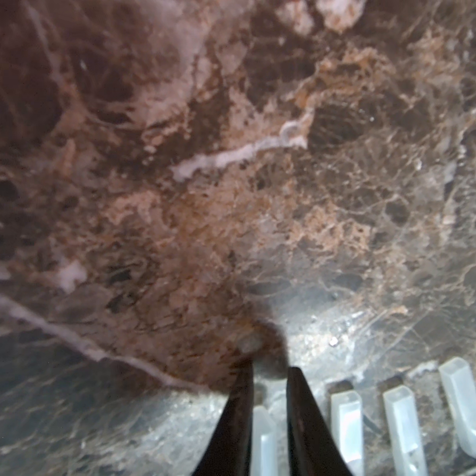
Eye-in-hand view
1. Is the translucent greyish plastic cap located at <472, 430> on the gripper's line, within 51mm? Return a boolean.
False
2. What's the depth of the translucent greyish plastic cap located at <472, 430> in this frame? Use mm. Reply in plain English.
I'd estimate 115mm.
